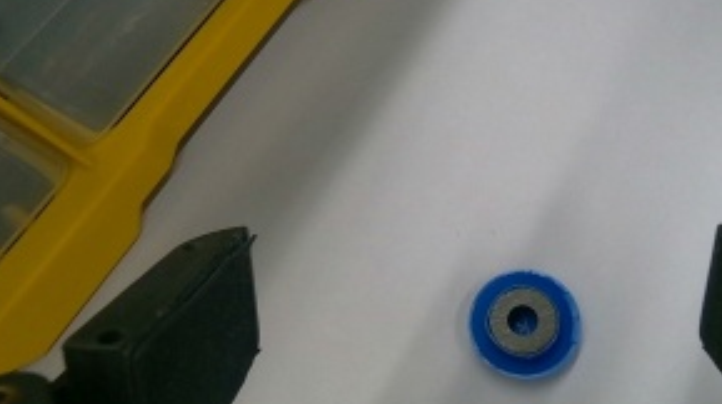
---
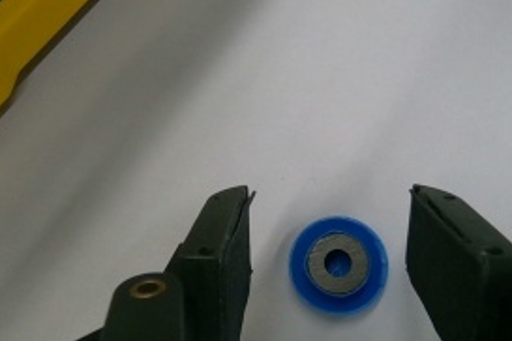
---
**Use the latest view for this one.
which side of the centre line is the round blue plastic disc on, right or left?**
Right

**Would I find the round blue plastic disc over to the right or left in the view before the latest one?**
Right

